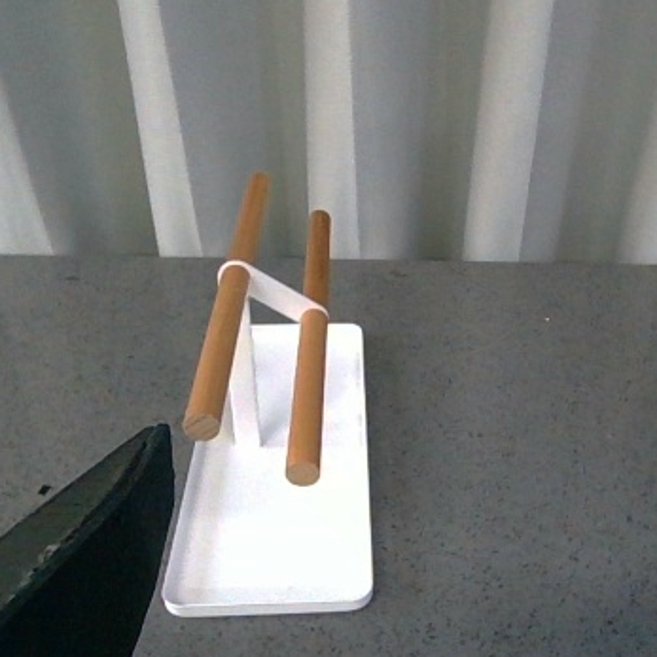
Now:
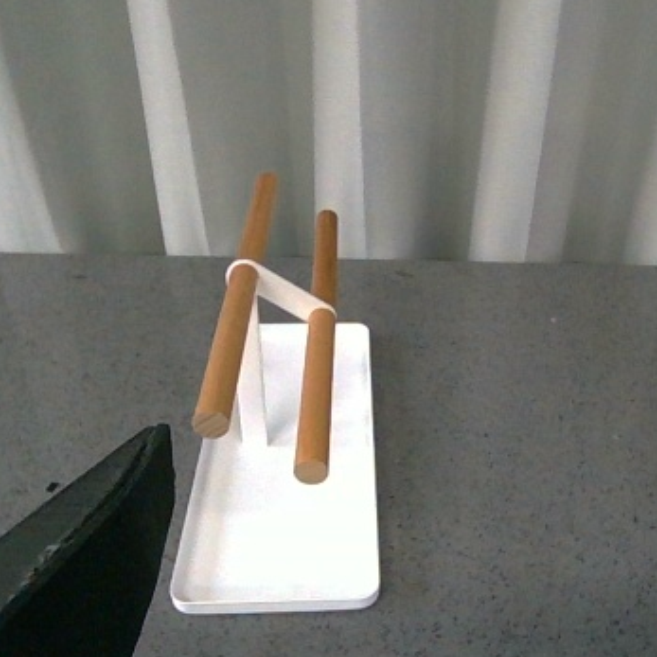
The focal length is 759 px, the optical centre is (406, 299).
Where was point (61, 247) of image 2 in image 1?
[53, 248]
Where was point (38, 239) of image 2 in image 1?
[31, 241]
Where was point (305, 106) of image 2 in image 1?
[298, 107]
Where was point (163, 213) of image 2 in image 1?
[156, 214]
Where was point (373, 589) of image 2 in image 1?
[367, 591]
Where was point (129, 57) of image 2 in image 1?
[121, 58]
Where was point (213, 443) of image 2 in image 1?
[205, 445]
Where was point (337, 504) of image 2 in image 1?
[329, 505]
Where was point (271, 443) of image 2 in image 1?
[264, 445]
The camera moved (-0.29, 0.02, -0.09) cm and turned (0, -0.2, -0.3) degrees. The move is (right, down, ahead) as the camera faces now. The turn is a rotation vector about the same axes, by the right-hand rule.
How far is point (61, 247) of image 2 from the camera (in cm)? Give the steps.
Match in image 1: (53, 248)
Lens distortion: small
With the camera's turn undone = (53, 248) rotated by (0, 0.2, 0.3) degrees = (56, 246)
Disparity in x = 56 - 61 = -5 px, too small to triangulate
Estimated depth ≈ 69.5 cm
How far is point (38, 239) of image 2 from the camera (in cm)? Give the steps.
Match in image 1: (31, 241)
Lens distortion: small
With the camera's turn undone = (31, 241) rotated by (0, 0.2, 0.3) degrees = (35, 239)
Disparity in x = 35 - 38 = -3 px, too small to triangulate
Estimated depth ≈ 68.8 cm
